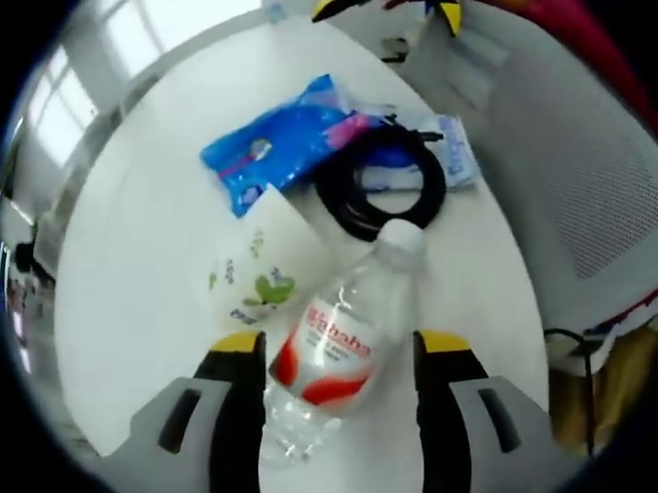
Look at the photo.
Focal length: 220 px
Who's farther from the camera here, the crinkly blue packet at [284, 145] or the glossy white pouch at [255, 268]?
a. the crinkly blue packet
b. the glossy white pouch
a

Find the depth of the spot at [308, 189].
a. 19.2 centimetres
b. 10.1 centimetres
a

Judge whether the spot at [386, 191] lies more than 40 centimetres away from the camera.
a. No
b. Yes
a

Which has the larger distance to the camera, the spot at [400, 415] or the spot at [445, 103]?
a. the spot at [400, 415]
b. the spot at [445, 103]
b

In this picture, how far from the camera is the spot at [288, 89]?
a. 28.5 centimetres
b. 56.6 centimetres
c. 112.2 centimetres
a

